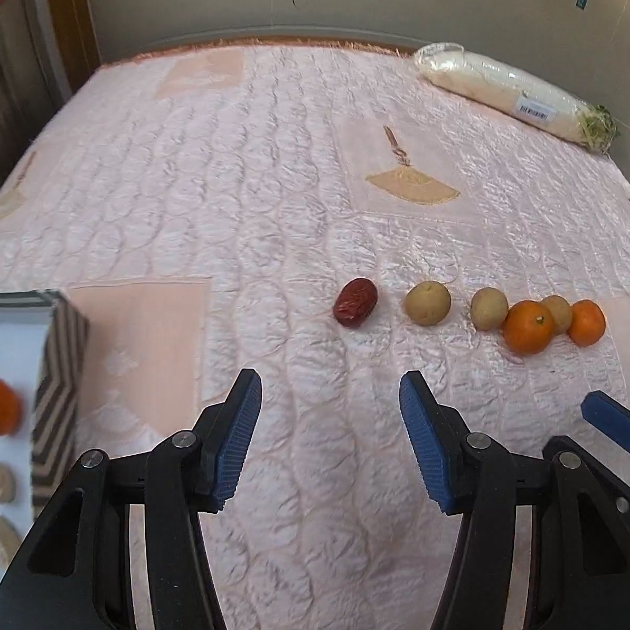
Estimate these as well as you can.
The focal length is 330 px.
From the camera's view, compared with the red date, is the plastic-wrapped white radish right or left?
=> Right.
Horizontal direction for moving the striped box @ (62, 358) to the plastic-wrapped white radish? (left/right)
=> Right.
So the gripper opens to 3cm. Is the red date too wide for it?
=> No.
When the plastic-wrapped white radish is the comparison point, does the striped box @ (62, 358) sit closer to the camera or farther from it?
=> Closer.
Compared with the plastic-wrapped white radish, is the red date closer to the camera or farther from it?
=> Closer.
